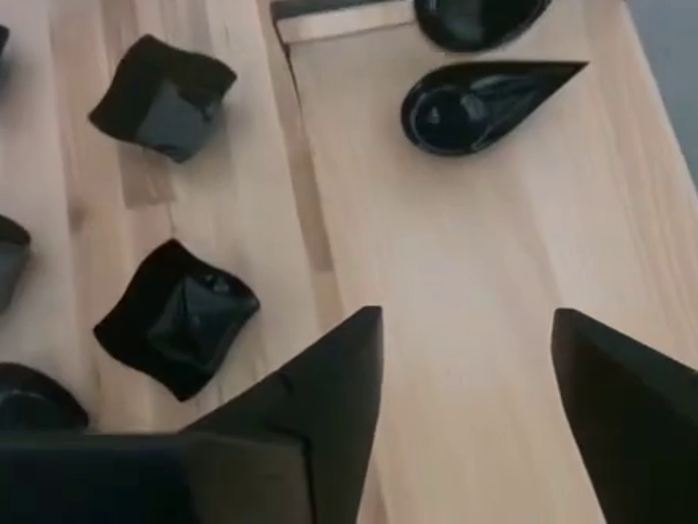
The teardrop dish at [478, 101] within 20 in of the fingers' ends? yes
